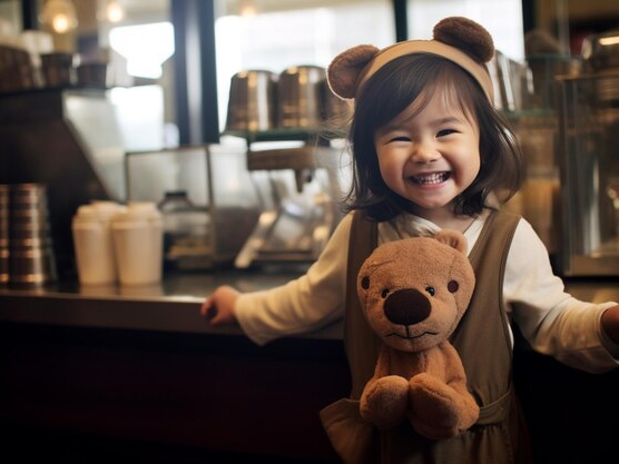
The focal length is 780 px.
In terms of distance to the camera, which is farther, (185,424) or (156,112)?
(156,112)

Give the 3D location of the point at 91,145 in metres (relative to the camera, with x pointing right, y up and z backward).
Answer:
(-0.60, 0.24, -2.15)

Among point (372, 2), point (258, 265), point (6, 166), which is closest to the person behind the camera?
point (258, 265)

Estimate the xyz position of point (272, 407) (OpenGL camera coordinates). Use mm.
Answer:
(-69, -325, -1437)

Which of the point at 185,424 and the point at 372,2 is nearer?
the point at 185,424

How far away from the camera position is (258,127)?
181 cm

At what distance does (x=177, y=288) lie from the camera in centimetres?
165

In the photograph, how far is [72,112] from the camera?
2123 mm

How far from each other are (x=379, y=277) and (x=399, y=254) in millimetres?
39

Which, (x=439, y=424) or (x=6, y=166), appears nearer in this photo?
(x=439, y=424)

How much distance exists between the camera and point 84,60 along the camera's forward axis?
219 centimetres

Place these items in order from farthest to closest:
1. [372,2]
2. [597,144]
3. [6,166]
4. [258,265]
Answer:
[372,2]
[6,166]
[258,265]
[597,144]

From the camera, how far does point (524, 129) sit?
158 cm

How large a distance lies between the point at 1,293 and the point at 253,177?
69 centimetres

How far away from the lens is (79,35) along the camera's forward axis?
314cm

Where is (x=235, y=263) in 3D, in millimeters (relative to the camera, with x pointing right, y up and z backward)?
(-182, -76, -1908)

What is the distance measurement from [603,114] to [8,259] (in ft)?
4.58

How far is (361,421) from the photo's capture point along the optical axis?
110 cm

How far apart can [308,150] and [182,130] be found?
2.98ft

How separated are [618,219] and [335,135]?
692 millimetres

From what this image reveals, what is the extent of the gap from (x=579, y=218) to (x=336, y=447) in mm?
642

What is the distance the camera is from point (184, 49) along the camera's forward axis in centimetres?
246

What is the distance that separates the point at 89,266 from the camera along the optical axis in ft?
5.93
